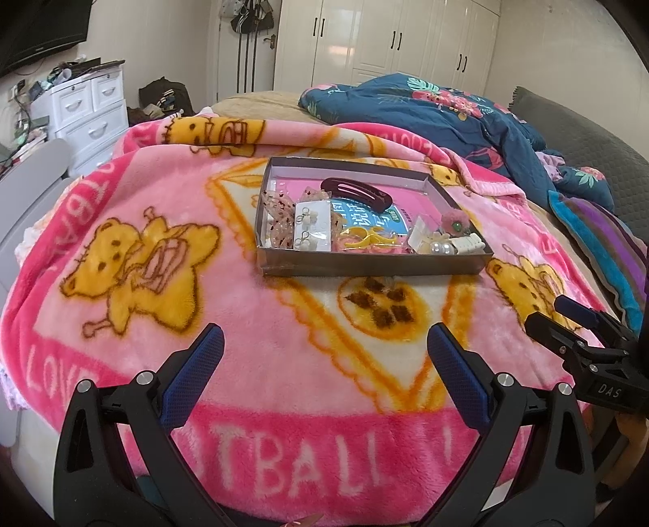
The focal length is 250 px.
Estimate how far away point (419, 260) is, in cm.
26.1
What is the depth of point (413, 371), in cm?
19.2
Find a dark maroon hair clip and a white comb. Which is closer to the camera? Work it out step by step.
Dark maroon hair clip: pixel (357, 193), depth: about 36.6 cm
White comb: pixel (469, 245), depth: about 28.8 cm
Depths: 28.8 < 36.6
Answer: white comb
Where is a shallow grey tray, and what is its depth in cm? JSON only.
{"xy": [377, 267], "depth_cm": 26.0}
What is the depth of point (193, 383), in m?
0.077
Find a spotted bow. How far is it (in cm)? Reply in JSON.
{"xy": [280, 217], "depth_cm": 28.2}
